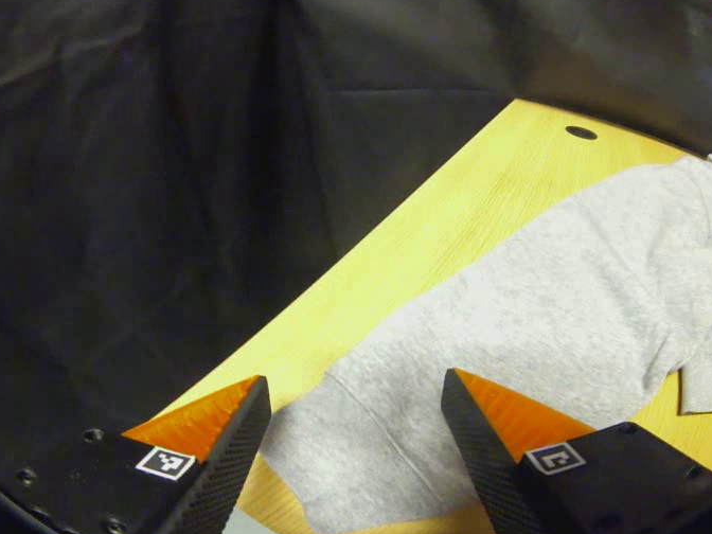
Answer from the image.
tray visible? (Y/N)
N

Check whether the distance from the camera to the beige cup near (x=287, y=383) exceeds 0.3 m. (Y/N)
No beige cup visible

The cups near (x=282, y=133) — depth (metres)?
Not in view

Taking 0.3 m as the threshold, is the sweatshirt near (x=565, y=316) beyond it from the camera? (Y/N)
N

